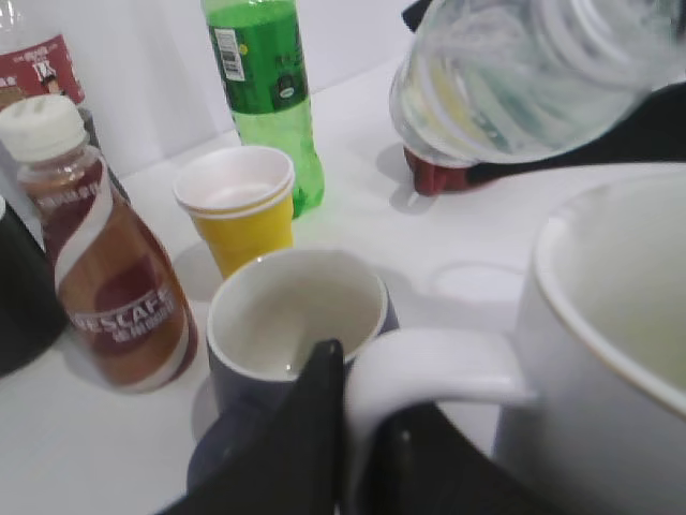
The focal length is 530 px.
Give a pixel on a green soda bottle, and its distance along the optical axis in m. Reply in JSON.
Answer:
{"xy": [263, 97], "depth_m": 0.364}

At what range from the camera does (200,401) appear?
0.29m

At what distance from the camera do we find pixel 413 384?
0.269 ft

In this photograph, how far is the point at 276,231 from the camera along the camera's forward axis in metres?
0.32

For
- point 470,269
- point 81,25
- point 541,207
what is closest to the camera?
point 470,269

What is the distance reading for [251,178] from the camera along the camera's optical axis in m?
0.35

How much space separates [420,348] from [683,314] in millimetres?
68

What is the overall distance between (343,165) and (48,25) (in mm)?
248

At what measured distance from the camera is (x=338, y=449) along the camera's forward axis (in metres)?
0.09

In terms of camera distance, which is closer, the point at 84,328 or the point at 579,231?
the point at 579,231

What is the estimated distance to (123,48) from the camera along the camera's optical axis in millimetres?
475

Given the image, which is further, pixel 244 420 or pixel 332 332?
pixel 332 332

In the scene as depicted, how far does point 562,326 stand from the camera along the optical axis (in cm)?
7.4

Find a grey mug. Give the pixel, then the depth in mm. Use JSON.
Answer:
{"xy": [295, 323], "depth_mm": 262}

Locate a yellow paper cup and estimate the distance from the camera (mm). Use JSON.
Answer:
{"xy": [241, 209], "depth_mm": 297}

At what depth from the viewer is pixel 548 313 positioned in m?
0.08

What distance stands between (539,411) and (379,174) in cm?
39.4

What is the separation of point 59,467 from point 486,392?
0.26 metres

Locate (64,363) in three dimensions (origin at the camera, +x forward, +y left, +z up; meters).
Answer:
(0.322, 0.169, -0.075)

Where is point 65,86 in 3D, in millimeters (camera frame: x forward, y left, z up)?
(356, 185, 102)
